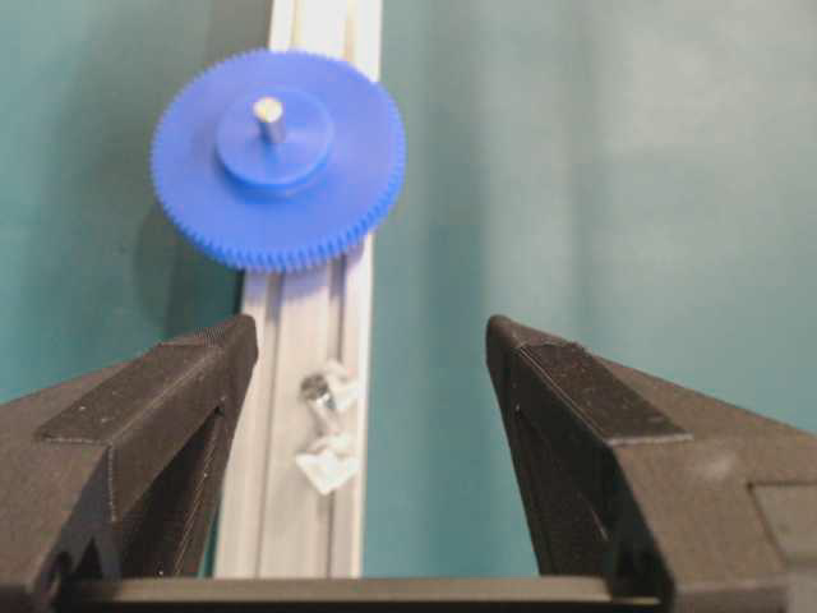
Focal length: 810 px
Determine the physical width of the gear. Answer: ~12.1 cm
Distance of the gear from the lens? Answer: ~37.2 cm
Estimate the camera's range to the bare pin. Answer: ~30.8 cm
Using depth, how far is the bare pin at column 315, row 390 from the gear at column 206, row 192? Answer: ~12.0 cm
